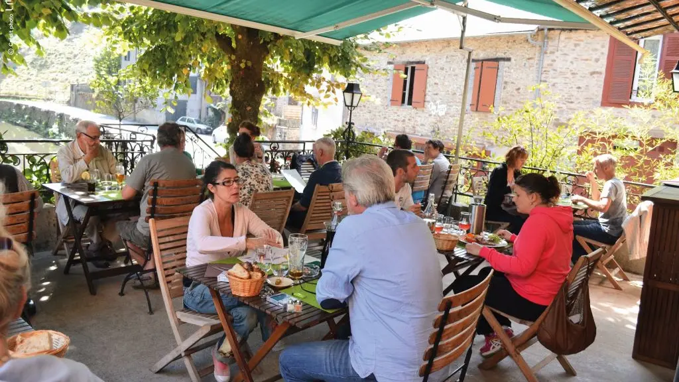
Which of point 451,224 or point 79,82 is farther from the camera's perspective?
point 79,82

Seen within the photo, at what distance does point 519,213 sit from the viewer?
6367 mm

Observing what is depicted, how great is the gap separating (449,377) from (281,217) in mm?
2376

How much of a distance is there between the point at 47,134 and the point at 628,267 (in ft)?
89.9

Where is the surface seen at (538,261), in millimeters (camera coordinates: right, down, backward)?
(1274, 453, -3410)

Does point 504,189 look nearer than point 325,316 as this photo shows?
No

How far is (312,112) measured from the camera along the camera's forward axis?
2544cm

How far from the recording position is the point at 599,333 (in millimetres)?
4594

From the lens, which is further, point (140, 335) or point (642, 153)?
point (642, 153)

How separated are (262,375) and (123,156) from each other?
5.65 meters

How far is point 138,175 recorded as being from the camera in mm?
4684

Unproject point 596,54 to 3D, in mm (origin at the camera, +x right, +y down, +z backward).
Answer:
(6354, -3386, -13148)

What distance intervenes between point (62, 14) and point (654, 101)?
423 inches

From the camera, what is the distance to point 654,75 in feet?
42.0

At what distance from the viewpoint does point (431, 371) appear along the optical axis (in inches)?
89.7

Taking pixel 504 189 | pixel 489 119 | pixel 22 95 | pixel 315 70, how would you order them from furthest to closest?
pixel 22 95
pixel 489 119
pixel 315 70
pixel 504 189

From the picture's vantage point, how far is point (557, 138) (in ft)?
29.4

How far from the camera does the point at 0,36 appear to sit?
18.4ft

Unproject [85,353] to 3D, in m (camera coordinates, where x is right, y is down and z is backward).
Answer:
(-1.69, 1.08, -3.54)

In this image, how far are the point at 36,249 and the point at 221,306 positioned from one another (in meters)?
3.74

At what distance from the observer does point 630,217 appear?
5.49 m

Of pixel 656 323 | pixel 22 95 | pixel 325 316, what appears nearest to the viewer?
pixel 325 316

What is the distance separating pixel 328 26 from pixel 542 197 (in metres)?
3.54
